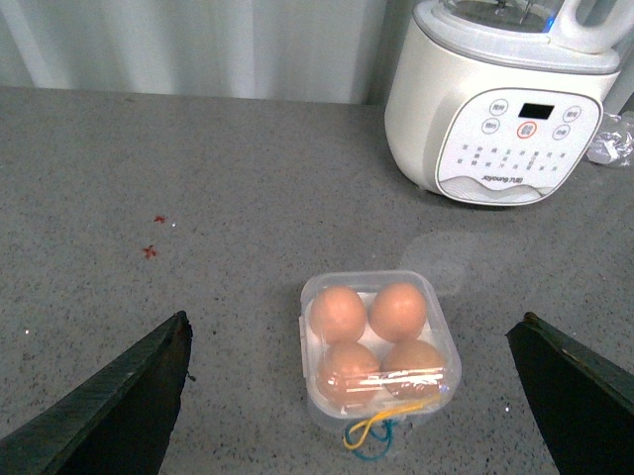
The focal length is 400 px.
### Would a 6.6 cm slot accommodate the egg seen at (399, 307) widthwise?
Yep.

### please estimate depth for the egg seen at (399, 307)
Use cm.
I'd estimate 29.4 cm.

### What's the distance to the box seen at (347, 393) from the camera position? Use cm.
The camera is 24.7 cm from the box seen at (347, 393).

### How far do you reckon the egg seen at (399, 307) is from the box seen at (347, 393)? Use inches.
It comes to 3.1 in.

